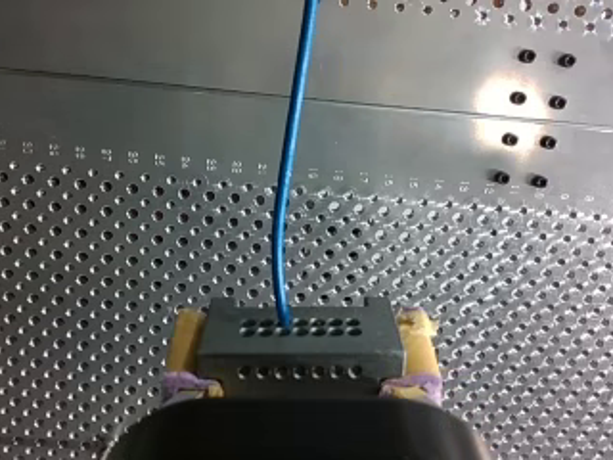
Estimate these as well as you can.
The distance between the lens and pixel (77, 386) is 497 mm.
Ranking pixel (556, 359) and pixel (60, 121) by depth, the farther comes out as pixel (556, 359).
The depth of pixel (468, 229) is 471 mm.
